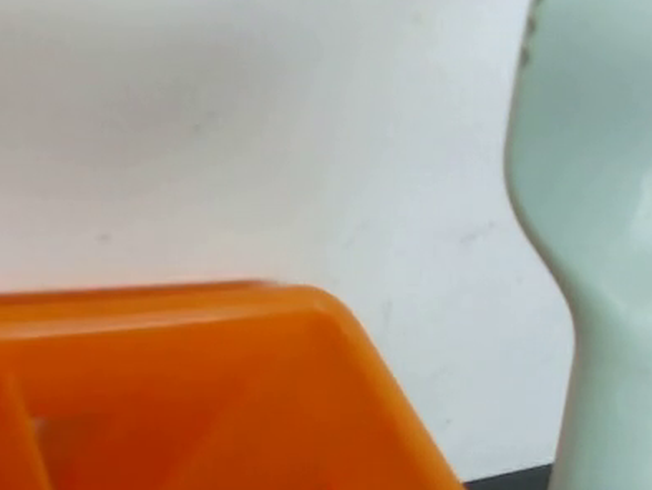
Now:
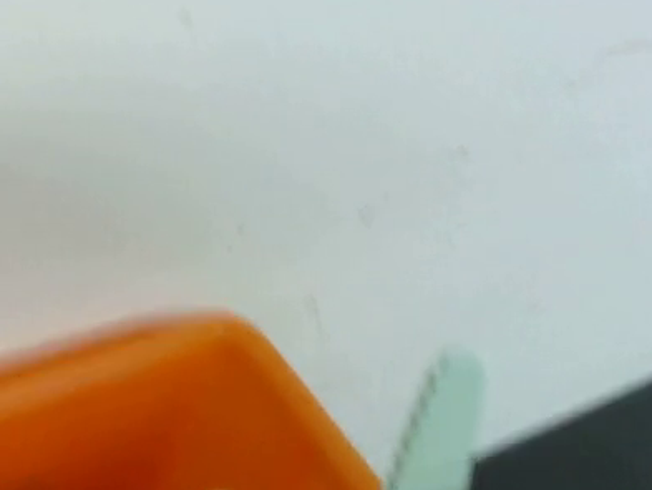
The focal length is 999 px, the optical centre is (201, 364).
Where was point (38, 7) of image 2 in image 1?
out of view
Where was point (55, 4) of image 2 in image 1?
out of view
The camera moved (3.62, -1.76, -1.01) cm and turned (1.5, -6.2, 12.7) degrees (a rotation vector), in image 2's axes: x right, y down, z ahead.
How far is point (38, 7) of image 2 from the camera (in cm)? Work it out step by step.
Same point in image 1: out of view, so can't triangulate
Depth by eye ~ 22.0 cm
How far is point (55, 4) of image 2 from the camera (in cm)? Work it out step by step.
Same point in image 1: out of view, so can't triangulate
Depth by eye ~ 22.2 cm
